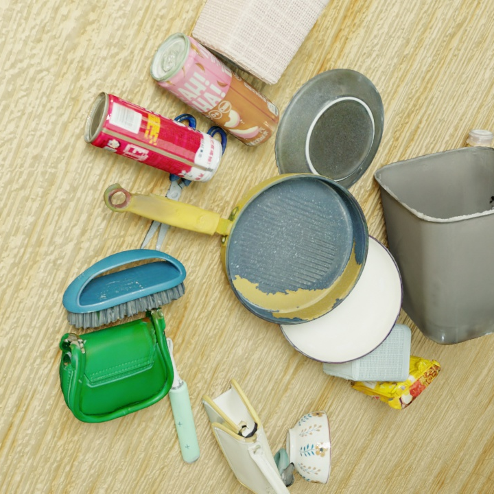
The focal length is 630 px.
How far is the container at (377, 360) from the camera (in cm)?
98.2
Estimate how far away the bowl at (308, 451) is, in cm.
101.3
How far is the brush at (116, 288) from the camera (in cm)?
70.9
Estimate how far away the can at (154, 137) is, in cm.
64.8
